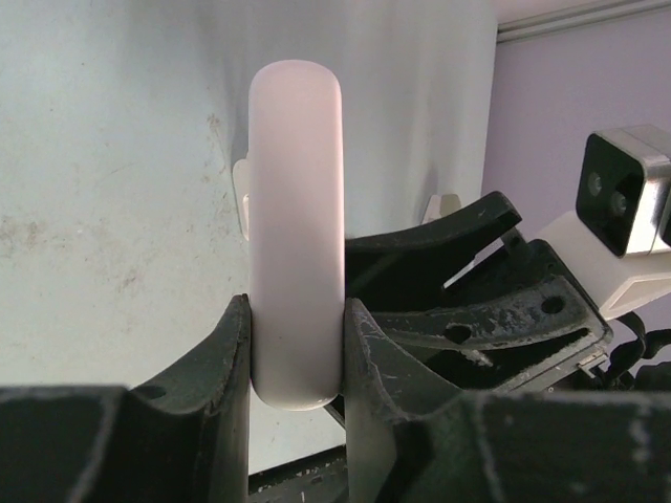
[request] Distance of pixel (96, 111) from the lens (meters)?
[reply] The depth of pixel (96, 111) is 0.248 m.
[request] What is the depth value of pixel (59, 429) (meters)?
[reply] The depth of pixel (59, 429) is 0.031 m.
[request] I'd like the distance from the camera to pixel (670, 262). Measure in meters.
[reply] The camera is separated from pixel (670, 262) by 0.179 m.
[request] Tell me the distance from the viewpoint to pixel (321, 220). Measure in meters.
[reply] The scene depth at pixel (321, 220) is 0.131 m.
